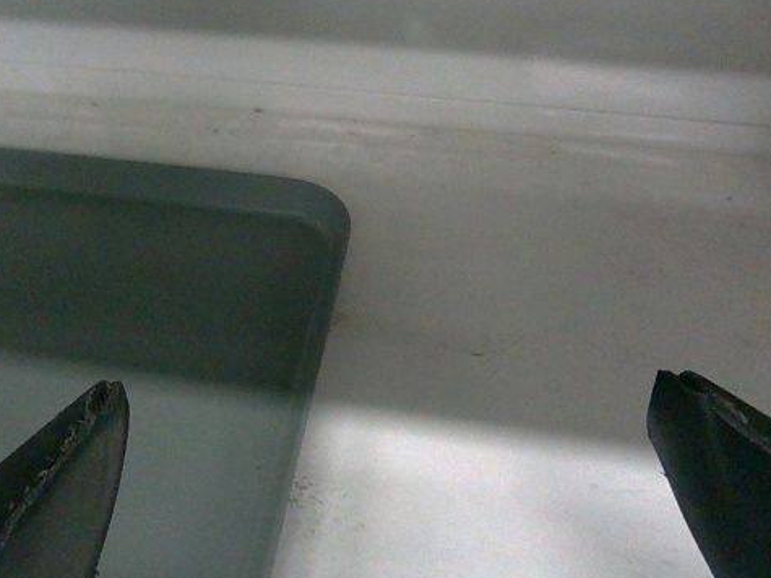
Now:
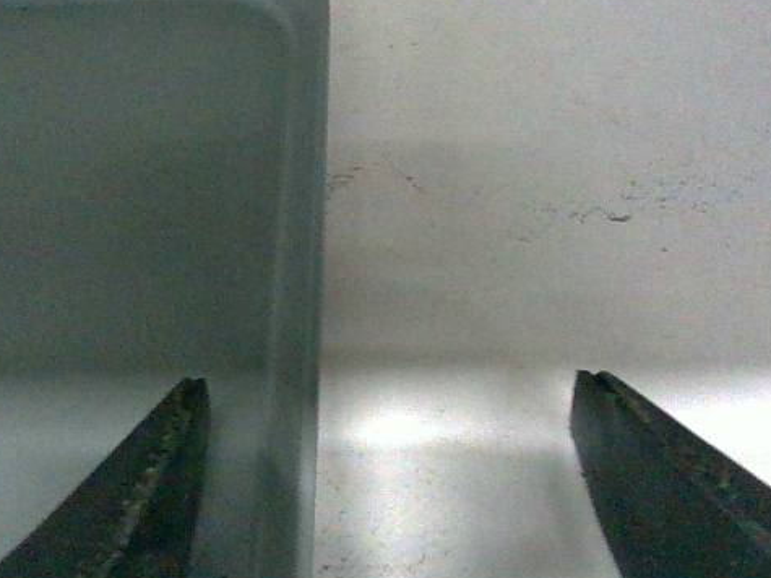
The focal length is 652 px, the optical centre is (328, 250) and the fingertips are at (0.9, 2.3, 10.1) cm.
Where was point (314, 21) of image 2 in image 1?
[342, 239]
